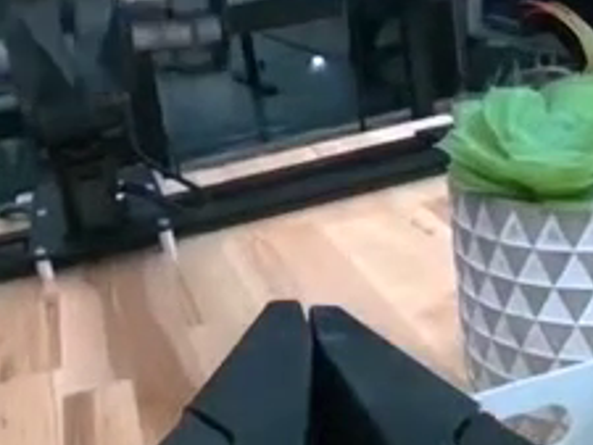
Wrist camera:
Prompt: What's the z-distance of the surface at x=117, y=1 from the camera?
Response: It's about 45.7 centimetres away.

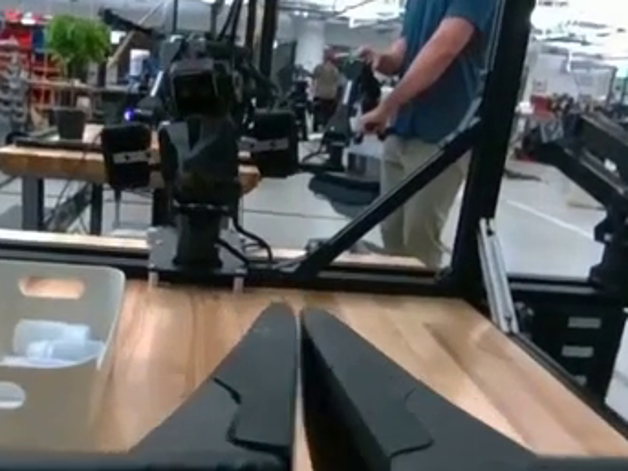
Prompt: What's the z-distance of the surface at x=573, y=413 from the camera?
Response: It's about 56.0 centimetres away.

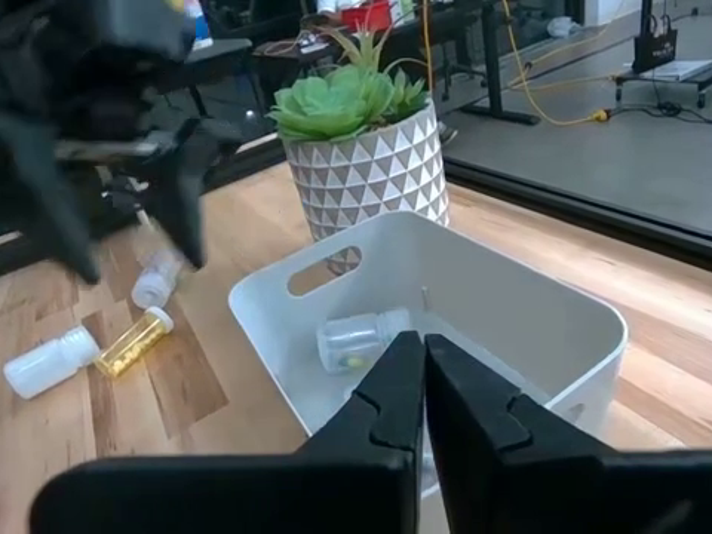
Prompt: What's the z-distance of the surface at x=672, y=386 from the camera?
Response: It's about 26.2 centimetres away.

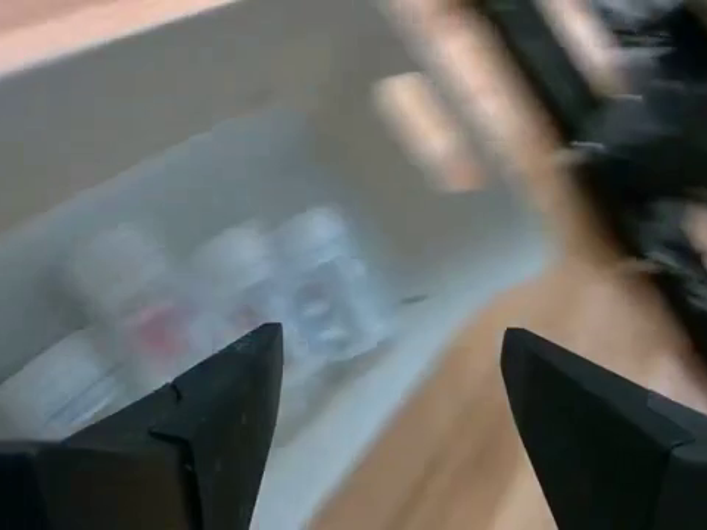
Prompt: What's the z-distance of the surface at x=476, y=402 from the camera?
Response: It's about 26.6 centimetres away.

